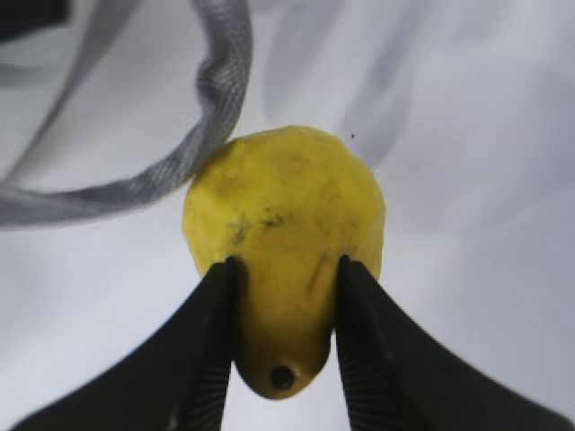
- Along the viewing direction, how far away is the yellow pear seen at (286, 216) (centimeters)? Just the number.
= 11.1
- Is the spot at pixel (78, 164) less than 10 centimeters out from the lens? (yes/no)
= No.
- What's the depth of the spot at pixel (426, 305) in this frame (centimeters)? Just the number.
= 23.0
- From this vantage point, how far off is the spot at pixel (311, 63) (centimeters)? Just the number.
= 21.8
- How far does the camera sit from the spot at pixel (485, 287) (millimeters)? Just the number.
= 224
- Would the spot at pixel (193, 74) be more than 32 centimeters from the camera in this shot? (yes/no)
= No.
